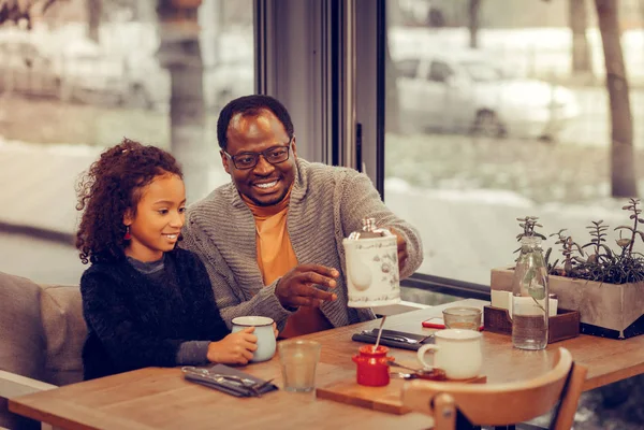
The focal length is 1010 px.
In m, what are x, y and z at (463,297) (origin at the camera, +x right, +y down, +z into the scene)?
(0.54, 0.31, 3.87)

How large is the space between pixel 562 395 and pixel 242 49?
8.60ft

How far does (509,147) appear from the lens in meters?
3.75

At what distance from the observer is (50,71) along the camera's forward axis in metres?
3.49

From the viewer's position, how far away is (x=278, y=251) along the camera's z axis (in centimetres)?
305

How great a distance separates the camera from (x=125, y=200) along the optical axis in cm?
255

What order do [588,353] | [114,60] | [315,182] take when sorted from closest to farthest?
[588,353]
[315,182]
[114,60]

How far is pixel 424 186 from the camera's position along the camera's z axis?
13.2 feet

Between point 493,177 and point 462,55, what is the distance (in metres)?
0.49

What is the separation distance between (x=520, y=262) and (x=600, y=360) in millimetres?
313

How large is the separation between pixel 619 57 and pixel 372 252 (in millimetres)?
1686

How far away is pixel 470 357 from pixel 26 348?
1.28 m

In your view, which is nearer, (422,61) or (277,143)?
(277,143)

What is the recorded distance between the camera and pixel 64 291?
2955 millimetres

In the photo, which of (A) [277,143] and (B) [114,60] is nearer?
(A) [277,143]

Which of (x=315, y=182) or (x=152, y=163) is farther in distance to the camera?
(x=315, y=182)

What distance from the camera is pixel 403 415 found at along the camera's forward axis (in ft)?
6.50

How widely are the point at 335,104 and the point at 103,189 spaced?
1737mm

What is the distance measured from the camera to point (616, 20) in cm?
338

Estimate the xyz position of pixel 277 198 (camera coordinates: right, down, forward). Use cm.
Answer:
(-13, -5, 298)

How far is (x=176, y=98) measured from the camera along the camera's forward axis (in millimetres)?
3998

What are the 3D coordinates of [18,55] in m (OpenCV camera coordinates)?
(-1.01, -0.53, 3.37)

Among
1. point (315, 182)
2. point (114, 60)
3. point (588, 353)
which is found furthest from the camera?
point (114, 60)
